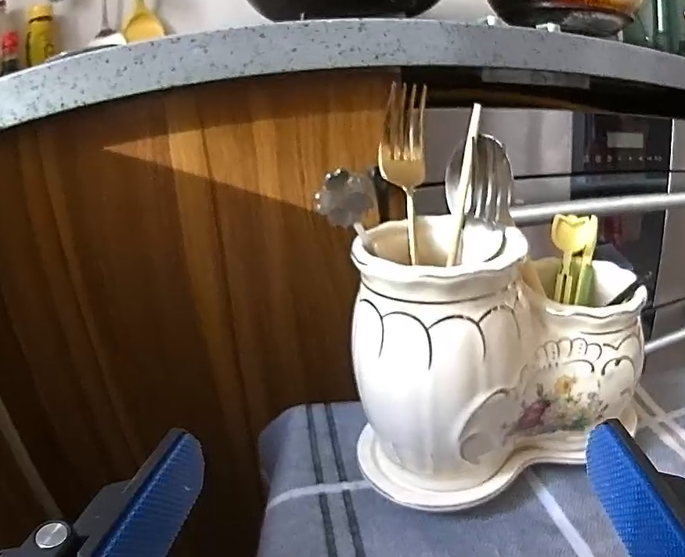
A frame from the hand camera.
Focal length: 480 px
Give me the depth of pixel [432, 41]. In centimeters, please. Number only.

38.5

Estimate the distance between the camera and pixel [502, 28]. In centimeters, please. Number only.

39.4

Distance of pixel [555, 38] from the lens? In centimeters, please. Number only.

40.9

Estimate depth: pixel [375, 87]. In centimeters, please. Number only.

41.6

I want to know how far pixel [128, 31] is from the camera. In centimeters, please. Number only.

77.7

i need the depth for pixel [535, 102]
In centimeters, please. Number only.

52.2

I'm wondering how far pixel [535, 102] is from pixel [555, 38]. In centimeters, please. Number only.

11.8

How far does the camera sit from pixel [492, 365]? In centimeters, please. Number only.

20.4

